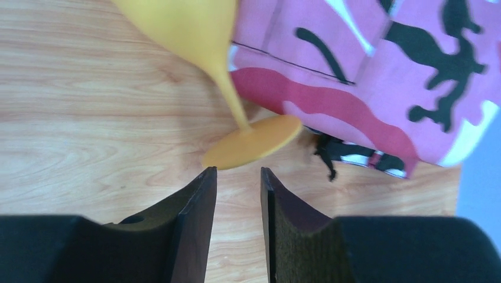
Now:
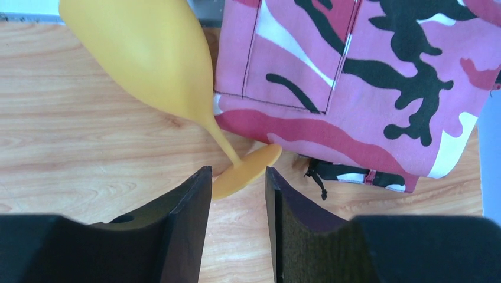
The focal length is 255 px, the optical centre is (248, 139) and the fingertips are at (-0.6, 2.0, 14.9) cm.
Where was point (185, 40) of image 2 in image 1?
out of view
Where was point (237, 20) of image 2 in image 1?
out of view
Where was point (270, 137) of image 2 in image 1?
[286, 106]
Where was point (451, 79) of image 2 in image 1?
[485, 63]
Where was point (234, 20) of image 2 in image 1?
out of view
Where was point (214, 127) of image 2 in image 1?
[226, 83]
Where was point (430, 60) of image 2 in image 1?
[473, 38]
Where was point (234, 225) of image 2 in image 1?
[229, 204]
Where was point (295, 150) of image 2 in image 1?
[311, 124]
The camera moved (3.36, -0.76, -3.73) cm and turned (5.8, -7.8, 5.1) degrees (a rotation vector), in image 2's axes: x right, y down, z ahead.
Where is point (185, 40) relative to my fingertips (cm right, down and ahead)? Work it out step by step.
Match in image 1: out of view, so can't triangulate
Depth ≈ 17.0 cm
Right of the camera = (x - centre x) · depth / focal length = (185 - 248) · 17.0 / 255 = -4.2 cm
Down from the camera = (y - centre y) · depth / focal length = (40 - 139) · 17.0 / 255 = -6.6 cm
Offset = (right, down, depth) - fingertips = (-4.2, -6.6, 17.0) - (-0.6, 2.0, 14.9) = (-3.6, -8.6, 2.1) cm
Between the fingers? no
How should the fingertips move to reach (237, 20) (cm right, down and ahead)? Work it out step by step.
Match in image 1: out of view, so can't triangulate
Depth ≈ 18.2 cm
Right of the camera = (x - centre x) · depth / focal length = (237 - 248) · 18.2 / 255 = -0.8 cm
Down from the camera = (y - centre y) · depth / focal length = (20 - 139) · 18.2 / 255 = -8.5 cm
Offset = (right, down, depth) - fingertips = (-0.8, -8.5, 18.2) - (-0.6, 2.0, 14.9) = (-0.2, -10.5, 3.3) cm
Between the fingers? no
